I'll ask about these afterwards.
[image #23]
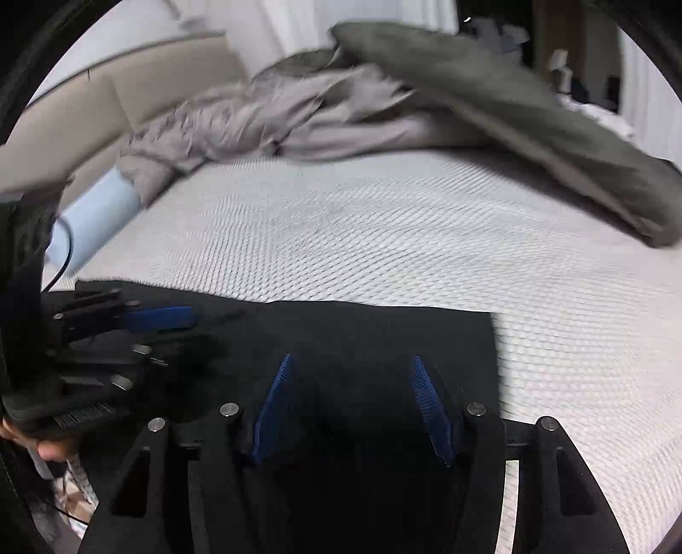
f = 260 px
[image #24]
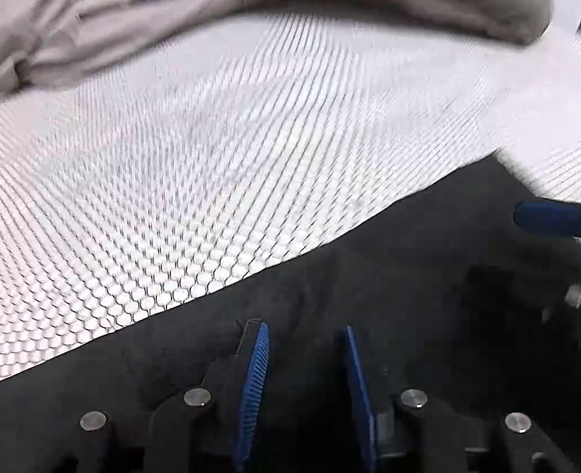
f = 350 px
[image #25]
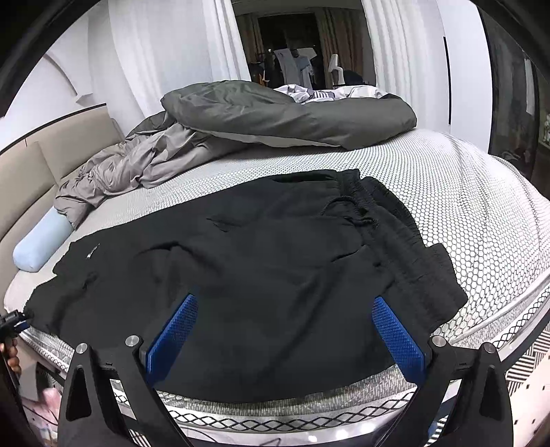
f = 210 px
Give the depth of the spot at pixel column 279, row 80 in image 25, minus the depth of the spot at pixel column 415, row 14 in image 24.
2.89 meters
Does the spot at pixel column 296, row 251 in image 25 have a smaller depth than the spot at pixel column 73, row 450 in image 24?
No
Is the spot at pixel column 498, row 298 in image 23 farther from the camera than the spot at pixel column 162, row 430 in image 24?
Yes
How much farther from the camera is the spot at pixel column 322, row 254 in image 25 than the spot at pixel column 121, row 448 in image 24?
0.14 meters
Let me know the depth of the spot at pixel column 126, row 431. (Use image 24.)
0.07 meters
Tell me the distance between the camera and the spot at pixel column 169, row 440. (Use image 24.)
0.06 meters
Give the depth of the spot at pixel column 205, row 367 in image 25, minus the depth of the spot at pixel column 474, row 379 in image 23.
-0.03 meters
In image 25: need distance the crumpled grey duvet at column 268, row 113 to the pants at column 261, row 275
0.53 meters
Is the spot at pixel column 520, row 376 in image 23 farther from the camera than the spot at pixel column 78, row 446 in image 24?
Yes
